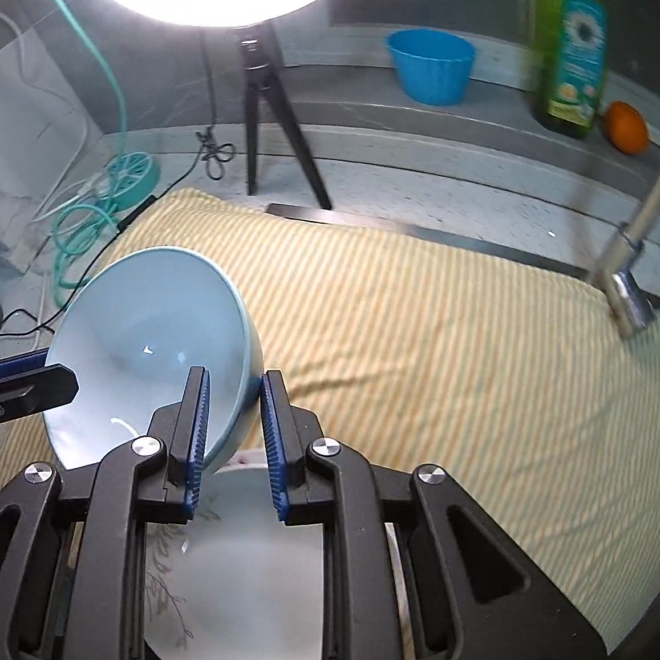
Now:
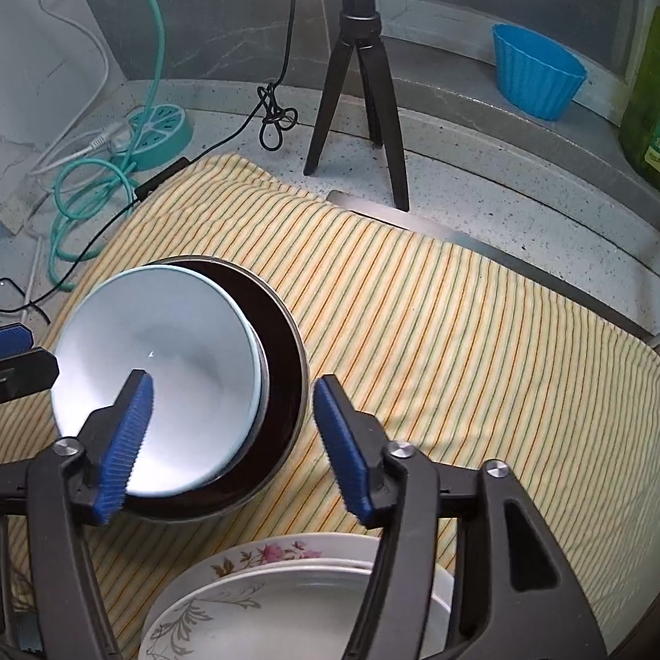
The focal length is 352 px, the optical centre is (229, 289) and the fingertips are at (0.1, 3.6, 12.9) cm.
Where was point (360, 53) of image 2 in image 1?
[264, 92]
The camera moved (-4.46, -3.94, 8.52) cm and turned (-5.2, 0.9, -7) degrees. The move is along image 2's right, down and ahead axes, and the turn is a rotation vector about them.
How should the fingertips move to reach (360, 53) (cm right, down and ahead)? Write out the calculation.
Same point in image 1: (264, 92)
Lens distortion: too large to triangulate
Depth ≈ 20.5 cm
Right of the camera ≈ 9.8 cm
Down from the camera ≈ -17.6 cm
From the fingertips = (right, down, depth) − fingertips = (9.8, -17.6, 20.5) − (0.1, 3.6, 12.9) = (9.7, -21.2, 7.6) cm
Between the fingers? no
